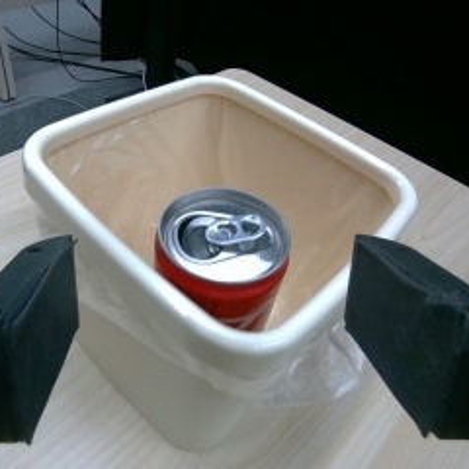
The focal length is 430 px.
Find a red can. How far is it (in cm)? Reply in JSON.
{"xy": [221, 256], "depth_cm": 16.6}
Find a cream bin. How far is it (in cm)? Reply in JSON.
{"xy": [63, 143], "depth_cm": 21.9}
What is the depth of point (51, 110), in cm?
162.2
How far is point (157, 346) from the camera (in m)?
0.181
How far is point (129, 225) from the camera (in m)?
0.306
